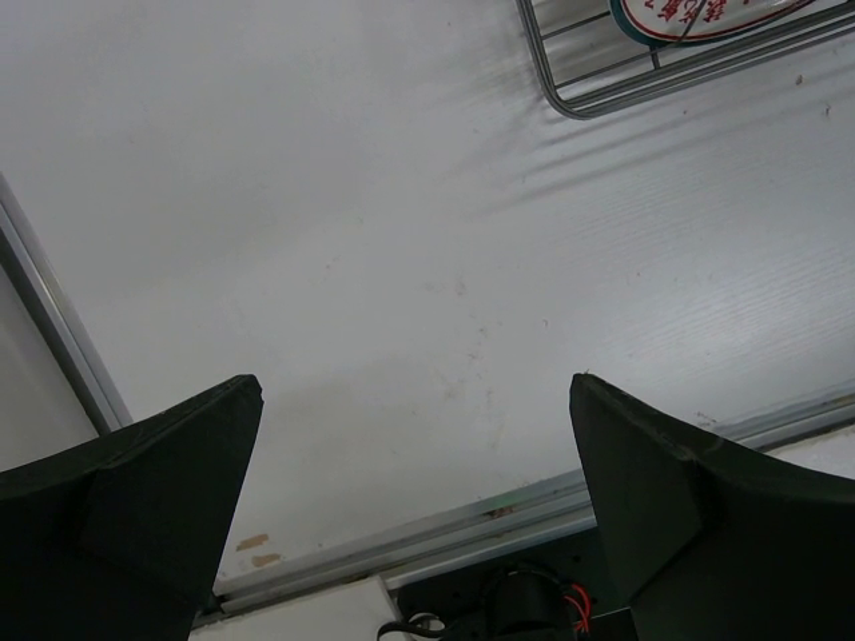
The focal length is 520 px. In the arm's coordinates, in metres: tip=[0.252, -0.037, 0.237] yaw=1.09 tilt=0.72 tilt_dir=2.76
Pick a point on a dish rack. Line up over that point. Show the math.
Dish rack: pixel (595, 72)
Where the gripper would land: (451, 295)
Gap right in the picture: about 0.092 m
Gap up in the picture: about 0.146 m
Picture right, in the arm's axes = (cos(yaw), sin(yaw)) = (cos(1.09), sin(1.09)) = (0.462, 0.887)
Picture up, in the arm's axes = (-sin(yaw), cos(yaw)) = (-0.887, 0.462)
Move = gap right * picture right + gap up * picture up = 0.092 * (0.462, 0.887) + 0.146 * (-0.887, 0.462) = (-0.087, 0.149) m
Target = tip + move = (0.252, -0.037) + (-0.087, 0.149) = (0.165, 0.112) m
Distance to move = sqrt((-0.087)^2 + 0.149^2) = 0.173 m
Lined up to begin with (within 0.02 m)? 0.173 >= 0.02, so no
